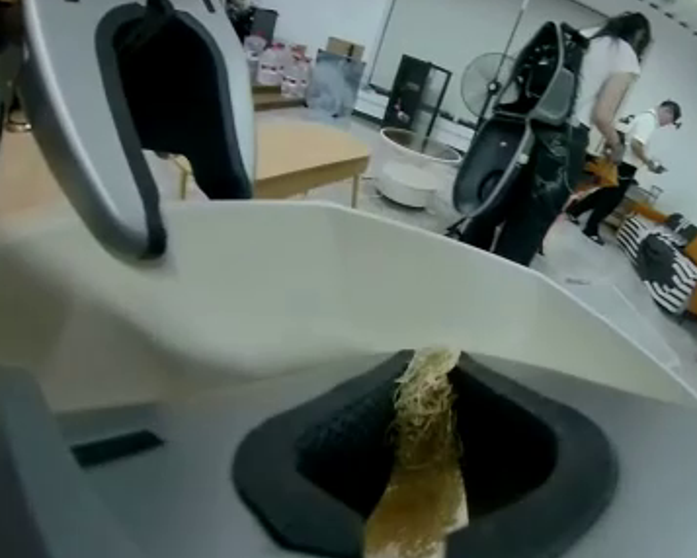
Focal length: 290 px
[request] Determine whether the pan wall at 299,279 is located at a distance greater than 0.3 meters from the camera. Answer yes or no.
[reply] No.
